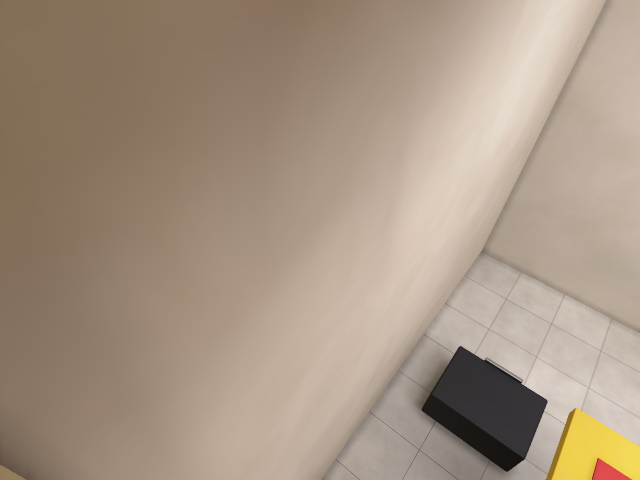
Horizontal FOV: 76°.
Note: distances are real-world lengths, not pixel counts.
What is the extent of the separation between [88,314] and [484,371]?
2.187 metres

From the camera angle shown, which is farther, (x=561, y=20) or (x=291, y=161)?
(x=561, y=20)

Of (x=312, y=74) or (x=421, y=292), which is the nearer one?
(x=312, y=74)

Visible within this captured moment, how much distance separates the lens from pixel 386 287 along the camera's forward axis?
3.530 ft

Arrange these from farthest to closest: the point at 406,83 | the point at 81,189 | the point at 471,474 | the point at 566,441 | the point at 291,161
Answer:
1. the point at 471,474
2. the point at 566,441
3. the point at 406,83
4. the point at 291,161
5. the point at 81,189

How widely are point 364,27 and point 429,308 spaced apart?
1865 millimetres

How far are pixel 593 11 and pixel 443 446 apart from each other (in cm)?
206.9

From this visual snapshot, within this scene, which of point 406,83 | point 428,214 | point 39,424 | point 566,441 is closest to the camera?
point 39,424

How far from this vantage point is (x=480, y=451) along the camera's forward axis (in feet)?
6.727

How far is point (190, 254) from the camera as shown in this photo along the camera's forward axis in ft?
1.214

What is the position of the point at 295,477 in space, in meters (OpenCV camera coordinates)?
(-0.081, 0.782, 1.359)

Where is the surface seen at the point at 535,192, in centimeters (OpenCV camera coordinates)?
(131.8, -29.0, 252.5)

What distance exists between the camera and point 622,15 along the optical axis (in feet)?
5.980

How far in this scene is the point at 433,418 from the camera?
2.159 m

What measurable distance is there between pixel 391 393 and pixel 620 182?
5.470ft

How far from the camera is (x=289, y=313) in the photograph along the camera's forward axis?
2.054 ft

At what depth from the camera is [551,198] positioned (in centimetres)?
248.3

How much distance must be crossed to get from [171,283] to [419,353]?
2276 millimetres

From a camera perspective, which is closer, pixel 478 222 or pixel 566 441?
pixel 566 441

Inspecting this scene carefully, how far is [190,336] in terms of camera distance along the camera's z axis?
0.435 meters

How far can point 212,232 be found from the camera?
1.247 feet

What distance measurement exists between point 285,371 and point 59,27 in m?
0.643

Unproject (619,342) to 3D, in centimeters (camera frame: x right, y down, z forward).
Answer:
(185.2, 63.4, 255.4)
